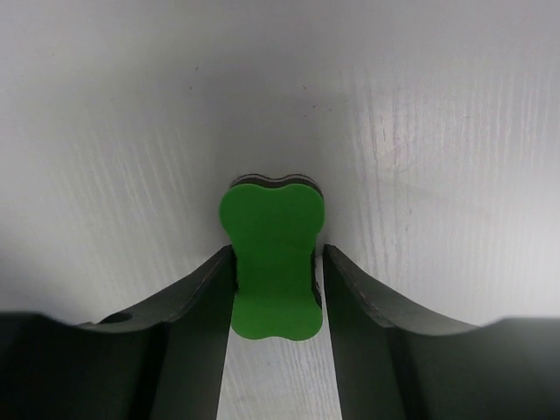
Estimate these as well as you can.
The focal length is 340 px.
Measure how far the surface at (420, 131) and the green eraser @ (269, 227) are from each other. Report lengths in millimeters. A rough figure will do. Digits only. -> 73
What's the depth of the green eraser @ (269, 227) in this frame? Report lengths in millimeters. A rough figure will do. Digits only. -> 136
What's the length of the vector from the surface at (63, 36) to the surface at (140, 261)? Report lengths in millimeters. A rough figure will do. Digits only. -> 98
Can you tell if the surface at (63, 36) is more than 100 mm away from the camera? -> Yes
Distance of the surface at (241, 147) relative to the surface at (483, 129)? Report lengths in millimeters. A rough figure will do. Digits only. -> 100
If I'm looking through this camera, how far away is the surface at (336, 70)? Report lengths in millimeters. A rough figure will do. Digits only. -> 131
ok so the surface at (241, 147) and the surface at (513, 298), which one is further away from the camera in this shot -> surface at (513, 298)
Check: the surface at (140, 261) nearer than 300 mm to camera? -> Yes
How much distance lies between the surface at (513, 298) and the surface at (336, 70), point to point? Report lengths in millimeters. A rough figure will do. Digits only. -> 138
